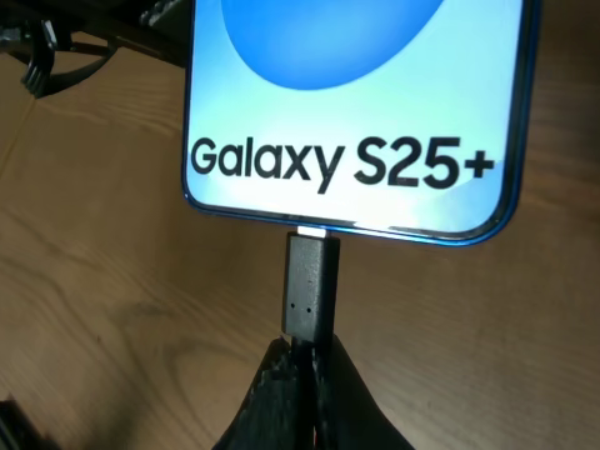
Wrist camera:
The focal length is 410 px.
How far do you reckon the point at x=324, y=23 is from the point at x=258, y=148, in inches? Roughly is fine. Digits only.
1

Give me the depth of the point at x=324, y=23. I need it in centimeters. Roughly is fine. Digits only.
8

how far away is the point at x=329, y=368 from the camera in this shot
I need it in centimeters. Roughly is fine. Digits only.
7

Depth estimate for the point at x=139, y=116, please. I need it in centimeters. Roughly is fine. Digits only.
54

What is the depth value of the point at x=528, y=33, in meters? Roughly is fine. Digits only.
0.06

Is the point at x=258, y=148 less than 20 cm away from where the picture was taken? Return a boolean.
True

